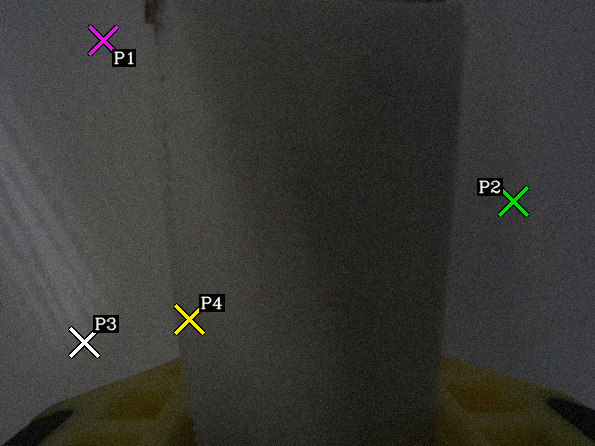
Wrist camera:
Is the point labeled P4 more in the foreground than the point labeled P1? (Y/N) Y
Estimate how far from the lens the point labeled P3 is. 15.3 centimeters
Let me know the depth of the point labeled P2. 19.8 centimeters
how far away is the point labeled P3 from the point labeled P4 12.8 centimeters
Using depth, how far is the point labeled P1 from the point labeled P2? 20.8 centimeters
